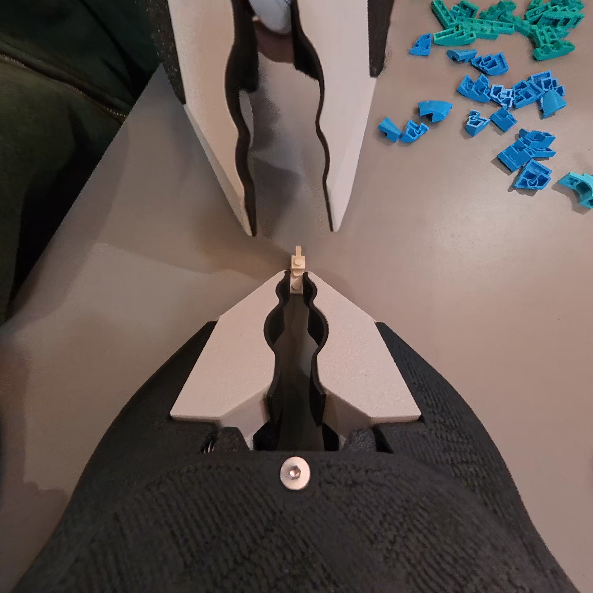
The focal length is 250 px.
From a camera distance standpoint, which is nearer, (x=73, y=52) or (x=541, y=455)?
(x=541, y=455)

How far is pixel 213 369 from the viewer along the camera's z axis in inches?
3.03

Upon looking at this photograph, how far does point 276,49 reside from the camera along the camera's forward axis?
13.9cm

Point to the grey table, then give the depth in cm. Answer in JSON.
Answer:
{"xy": [454, 288], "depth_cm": 15.3}

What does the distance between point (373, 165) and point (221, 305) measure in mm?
140

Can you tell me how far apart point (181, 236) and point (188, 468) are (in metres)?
0.144

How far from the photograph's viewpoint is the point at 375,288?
0.154 meters

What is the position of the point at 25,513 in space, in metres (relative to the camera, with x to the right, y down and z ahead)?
(-0.132, 0.105, 0.123)

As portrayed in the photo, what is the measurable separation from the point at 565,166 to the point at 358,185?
14.5cm

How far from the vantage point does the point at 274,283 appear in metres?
0.119

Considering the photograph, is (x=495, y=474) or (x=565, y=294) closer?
(x=495, y=474)

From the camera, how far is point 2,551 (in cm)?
11.9

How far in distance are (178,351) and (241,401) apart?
1.18 inches

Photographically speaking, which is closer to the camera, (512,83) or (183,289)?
(183,289)

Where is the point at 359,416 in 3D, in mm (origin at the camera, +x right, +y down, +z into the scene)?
(16, 30, 65)

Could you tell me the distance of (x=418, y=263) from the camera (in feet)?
0.518

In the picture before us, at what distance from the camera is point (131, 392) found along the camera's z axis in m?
0.138

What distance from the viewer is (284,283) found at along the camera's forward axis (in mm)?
122
